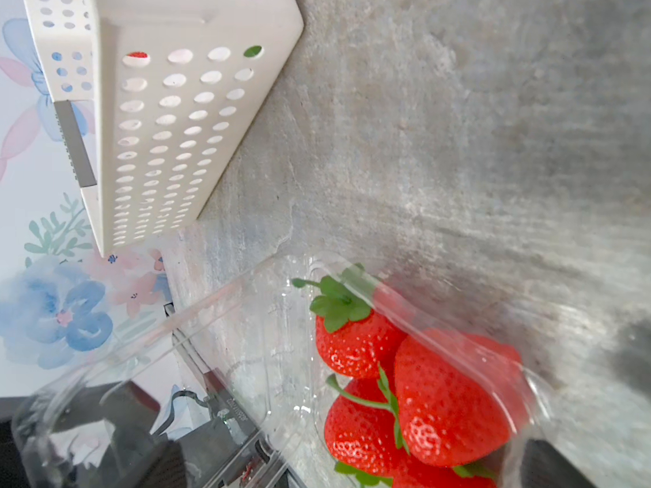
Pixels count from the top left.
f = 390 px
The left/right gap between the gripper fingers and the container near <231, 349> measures 12.8 centimetres to the left.
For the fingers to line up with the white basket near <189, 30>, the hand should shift 6.2 centimetres to the left.
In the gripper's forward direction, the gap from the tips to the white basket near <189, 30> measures 9.3 centimetres.
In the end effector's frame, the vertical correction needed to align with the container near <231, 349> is 17.3 centimetres down.
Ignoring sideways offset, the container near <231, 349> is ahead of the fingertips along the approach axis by 23.5 centimetres.
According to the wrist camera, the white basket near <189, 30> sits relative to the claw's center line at 8.9 centimetres up.
